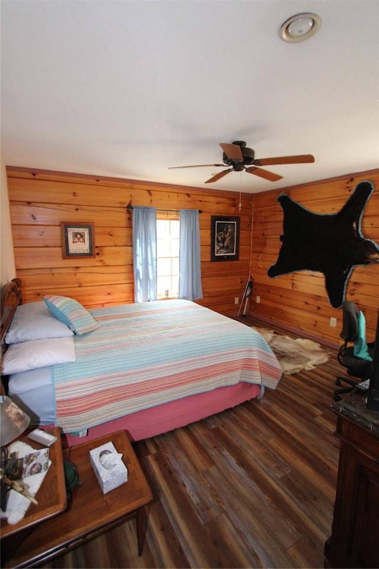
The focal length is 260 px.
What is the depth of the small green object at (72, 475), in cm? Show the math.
Opposite edges: (66, 460), (70, 494)
Real size ~ 17.0 cm
Apparent size = sqrt((70 - 66)**2 + (494 - 460)**2) = 34 px
Distance = focal length * real size / apparent size = 260 * 17.0 / 34 = 130.0 cm
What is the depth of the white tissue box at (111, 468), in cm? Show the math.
Opposite edges: (101, 445), (118, 487)
Real size ~ 22.6 cm
Apparent size = sqrt((118 - 101)**2 + (487 - 445)**2) = 45 px
Distance = focal length * real size / apparent size = 260 * 22.6 / 45 = 130.6 cm
